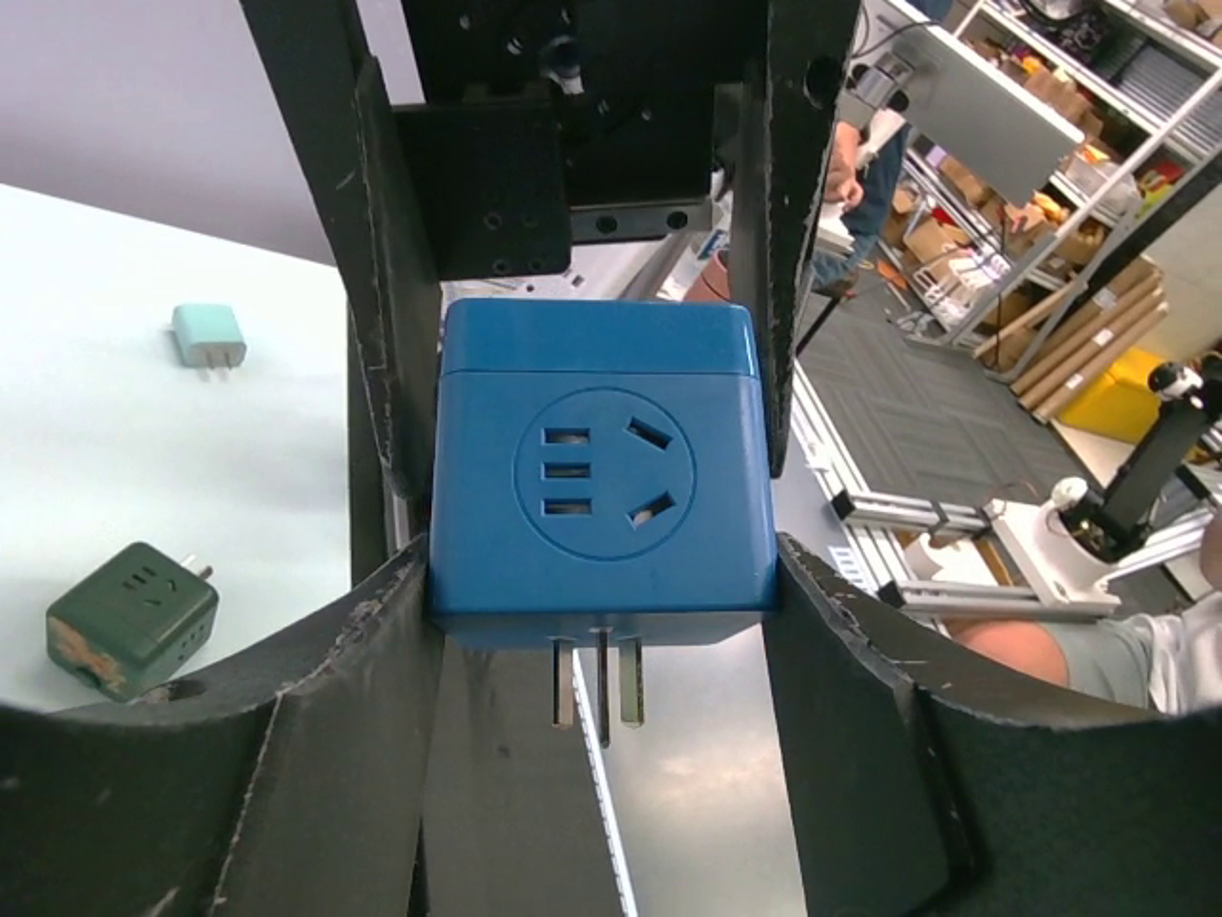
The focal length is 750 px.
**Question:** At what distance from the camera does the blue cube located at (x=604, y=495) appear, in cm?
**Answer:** 13.3 cm

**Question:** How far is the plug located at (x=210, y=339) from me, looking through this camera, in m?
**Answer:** 0.558 m

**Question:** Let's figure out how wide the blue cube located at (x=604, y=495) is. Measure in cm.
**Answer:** 6.0 cm

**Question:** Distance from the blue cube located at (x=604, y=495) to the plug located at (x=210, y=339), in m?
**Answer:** 0.533 m

